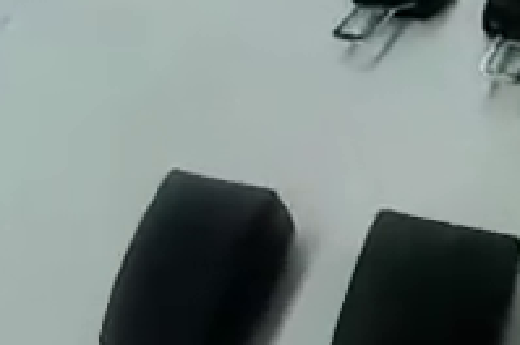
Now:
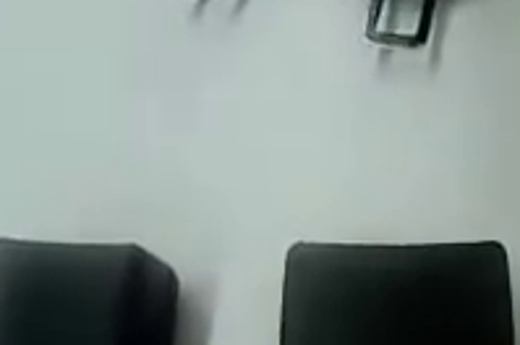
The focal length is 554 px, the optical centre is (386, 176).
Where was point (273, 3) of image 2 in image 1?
[406, 55]
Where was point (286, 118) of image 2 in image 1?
[398, 136]
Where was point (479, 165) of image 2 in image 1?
out of view
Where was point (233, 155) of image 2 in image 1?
[355, 154]
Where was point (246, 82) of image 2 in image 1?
[375, 106]
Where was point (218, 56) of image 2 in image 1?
[357, 84]
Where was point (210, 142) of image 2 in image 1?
[340, 143]
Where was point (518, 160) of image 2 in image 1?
out of view
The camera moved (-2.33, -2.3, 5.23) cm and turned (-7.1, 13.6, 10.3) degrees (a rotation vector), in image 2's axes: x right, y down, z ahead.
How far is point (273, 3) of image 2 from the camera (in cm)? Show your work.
Match in image 1: (406, 55)
Lens distortion: too large to triangulate
Depth by eye ≈ 19.8 cm
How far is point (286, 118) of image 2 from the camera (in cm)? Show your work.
Match in image 1: (398, 136)
Lens distortion: small
Corrected for the turn = (398, 136) rotated by (7.1, -13.6, -10.3) degrees = (250, 75)
Parallax in y = 75 - 118 = -43 px
Pixels from centre = 75 - 176 = -101 px
Depth = (focal length · move down - pixels from centre · move ahead) / parallax = (554 · (-2.3) - (-101) · 5.23) / (-43) = (-1274.2 - (-528.23)) / (-43) = -745.97 / (-43) = 17.3 cm
